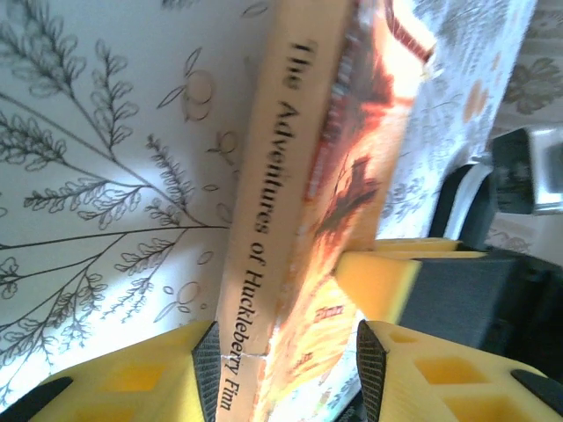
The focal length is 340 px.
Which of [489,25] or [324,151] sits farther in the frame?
[489,25]

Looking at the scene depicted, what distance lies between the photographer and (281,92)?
3.71 inches

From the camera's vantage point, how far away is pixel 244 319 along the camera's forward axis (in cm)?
11.8

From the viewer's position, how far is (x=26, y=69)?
66 millimetres

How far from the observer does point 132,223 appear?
0.095m

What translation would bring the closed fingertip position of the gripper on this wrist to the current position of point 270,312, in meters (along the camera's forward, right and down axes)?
(0.022, -0.007, 0.000)

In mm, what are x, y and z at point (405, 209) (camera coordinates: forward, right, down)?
(278, 99, -2)

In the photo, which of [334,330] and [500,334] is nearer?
[500,334]

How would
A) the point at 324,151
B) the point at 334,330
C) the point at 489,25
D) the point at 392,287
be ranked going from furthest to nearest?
the point at 489,25 > the point at 334,330 > the point at 392,287 > the point at 324,151

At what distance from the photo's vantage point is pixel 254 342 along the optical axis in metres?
0.120

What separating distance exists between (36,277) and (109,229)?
1.9cm

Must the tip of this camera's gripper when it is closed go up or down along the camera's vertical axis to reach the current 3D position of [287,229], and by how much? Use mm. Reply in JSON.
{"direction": "up", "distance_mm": 29}

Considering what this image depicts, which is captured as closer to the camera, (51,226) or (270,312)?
(51,226)

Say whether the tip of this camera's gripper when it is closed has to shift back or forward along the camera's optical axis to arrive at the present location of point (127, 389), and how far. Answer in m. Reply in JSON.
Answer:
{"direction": "back", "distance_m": 0.024}

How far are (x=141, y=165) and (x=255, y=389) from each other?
0.297 ft

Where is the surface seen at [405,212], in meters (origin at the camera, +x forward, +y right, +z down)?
(0.280, 0.099, 0.001)

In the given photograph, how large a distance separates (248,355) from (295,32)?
0.105 metres

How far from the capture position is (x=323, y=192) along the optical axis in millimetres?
112

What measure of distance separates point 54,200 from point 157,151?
27mm

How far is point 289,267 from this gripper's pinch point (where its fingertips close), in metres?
0.023

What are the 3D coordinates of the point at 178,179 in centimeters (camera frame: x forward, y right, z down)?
(10.1, -3.2, -0.9)

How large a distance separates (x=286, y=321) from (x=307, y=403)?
0.581 ft

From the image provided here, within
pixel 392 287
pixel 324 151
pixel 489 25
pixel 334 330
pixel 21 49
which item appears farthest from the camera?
pixel 489 25

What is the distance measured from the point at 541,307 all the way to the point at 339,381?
0.215 metres

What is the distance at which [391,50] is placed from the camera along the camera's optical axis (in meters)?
0.112

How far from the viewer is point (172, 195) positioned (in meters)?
0.102

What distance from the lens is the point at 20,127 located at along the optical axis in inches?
2.68
